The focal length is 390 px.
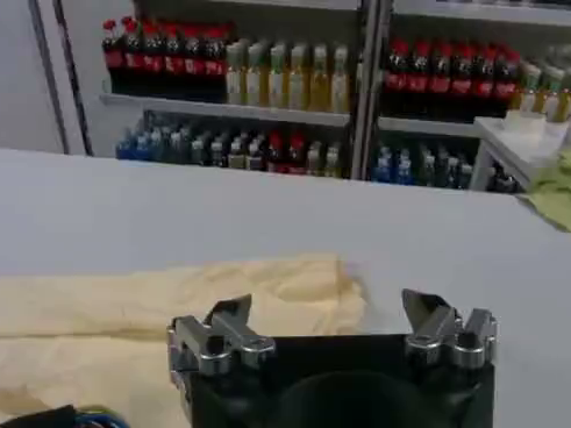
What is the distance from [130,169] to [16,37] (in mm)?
1968

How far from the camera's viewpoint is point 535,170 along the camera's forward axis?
0.719 metres

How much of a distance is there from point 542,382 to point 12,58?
2600 mm

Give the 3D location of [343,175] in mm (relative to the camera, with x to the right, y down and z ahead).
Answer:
(219, -145, 1427)

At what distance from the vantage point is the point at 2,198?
0.538 m

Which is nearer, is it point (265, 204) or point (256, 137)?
point (265, 204)

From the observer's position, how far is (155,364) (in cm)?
30.0

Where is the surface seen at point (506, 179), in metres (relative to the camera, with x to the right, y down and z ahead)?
(0.793, -0.124, 1.314)

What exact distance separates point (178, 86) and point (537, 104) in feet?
4.025

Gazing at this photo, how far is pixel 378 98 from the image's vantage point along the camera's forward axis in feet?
3.857

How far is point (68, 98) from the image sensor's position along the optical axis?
213.9cm

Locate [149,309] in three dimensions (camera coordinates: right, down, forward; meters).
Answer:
(-0.120, 0.086, 0.353)

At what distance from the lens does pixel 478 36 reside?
1383 mm

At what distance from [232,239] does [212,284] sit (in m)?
0.086

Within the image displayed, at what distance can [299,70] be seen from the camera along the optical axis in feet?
4.238

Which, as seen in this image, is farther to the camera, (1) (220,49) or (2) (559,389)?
(1) (220,49)

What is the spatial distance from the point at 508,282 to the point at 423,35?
1.276 meters

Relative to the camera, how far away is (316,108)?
4.376 ft

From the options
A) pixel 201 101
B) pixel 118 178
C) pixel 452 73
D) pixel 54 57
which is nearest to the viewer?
pixel 118 178

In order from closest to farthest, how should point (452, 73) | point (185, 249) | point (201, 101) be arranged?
point (185, 249)
point (452, 73)
point (201, 101)

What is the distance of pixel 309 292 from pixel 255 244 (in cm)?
10.4

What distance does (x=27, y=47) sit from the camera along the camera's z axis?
206.9cm

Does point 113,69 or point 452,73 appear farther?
point 113,69
